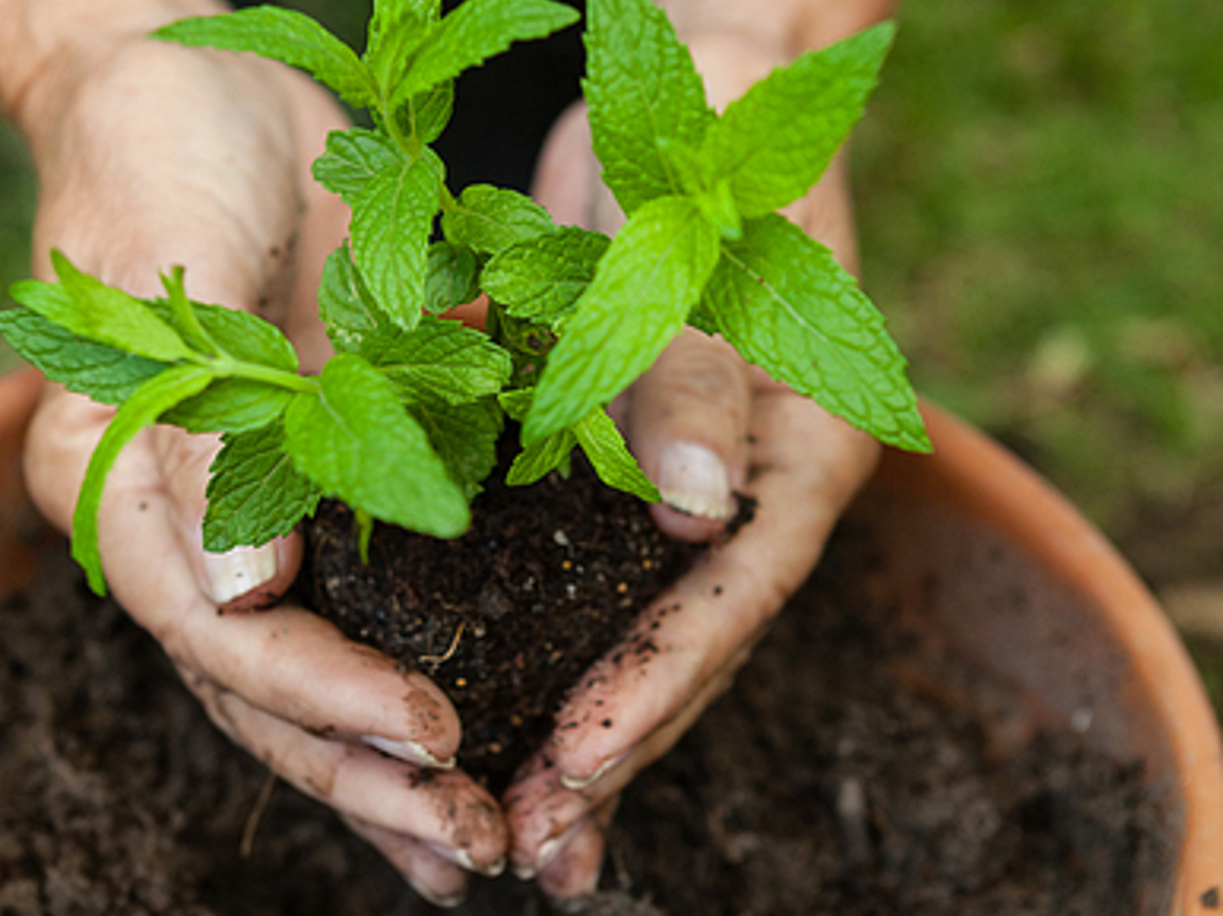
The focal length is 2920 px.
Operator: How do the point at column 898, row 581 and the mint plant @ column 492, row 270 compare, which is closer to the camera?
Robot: The mint plant @ column 492, row 270
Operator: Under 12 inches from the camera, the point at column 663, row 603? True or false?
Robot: False
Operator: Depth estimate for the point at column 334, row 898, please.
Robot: 23.2 inches
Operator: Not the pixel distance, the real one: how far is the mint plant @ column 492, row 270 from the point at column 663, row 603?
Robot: 3.6 inches
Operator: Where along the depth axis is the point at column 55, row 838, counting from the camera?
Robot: 22.3 inches
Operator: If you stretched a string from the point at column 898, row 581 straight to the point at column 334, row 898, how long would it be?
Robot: 5.5 inches
